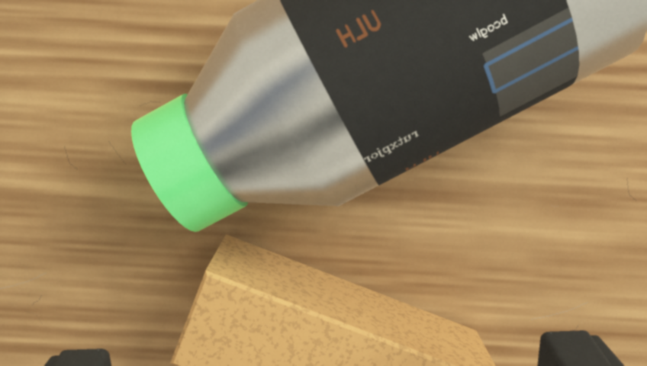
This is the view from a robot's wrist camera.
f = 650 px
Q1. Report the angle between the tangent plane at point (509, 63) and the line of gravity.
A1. 65 degrees

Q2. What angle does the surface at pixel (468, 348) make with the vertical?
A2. 0 degrees

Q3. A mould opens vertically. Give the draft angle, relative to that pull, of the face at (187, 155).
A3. 79 degrees

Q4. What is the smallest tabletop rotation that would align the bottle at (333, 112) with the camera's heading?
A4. 61 degrees

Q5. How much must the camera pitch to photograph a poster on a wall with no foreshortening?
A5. 79 degrees

